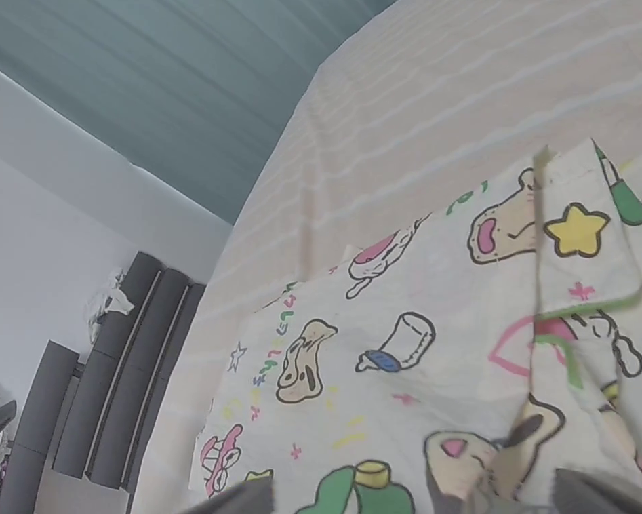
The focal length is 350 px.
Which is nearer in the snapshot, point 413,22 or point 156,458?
point 156,458

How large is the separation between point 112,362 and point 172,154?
114.5cm

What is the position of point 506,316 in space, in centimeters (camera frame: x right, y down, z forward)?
(5.8, 1.8, 9.9)

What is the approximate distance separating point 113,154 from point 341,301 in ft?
7.46

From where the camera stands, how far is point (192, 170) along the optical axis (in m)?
2.07

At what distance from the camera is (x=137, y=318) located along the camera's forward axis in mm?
1799

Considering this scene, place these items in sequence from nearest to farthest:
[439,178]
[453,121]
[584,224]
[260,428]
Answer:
[584,224] < [260,428] < [439,178] < [453,121]

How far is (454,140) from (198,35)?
5.265 feet

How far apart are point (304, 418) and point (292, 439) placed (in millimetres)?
11

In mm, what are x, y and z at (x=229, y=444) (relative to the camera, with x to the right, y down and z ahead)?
(-56, 103, 183)

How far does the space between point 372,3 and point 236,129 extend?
0.92 meters

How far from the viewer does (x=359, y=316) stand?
0.16 metres

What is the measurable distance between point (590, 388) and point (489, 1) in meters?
0.56

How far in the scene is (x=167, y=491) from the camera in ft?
1.20

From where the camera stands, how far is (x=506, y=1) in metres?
0.37

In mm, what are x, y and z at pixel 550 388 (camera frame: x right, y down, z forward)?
(64, 37, 80)

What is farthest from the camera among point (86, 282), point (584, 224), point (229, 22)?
point (86, 282)

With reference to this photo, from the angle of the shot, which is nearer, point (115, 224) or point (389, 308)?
point (389, 308)

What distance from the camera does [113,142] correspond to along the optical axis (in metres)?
1.94

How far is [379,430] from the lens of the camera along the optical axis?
11.2cm

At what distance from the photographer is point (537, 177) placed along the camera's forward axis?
4.45 inches

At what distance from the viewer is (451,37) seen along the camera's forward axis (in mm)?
426

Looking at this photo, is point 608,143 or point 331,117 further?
point 331,117
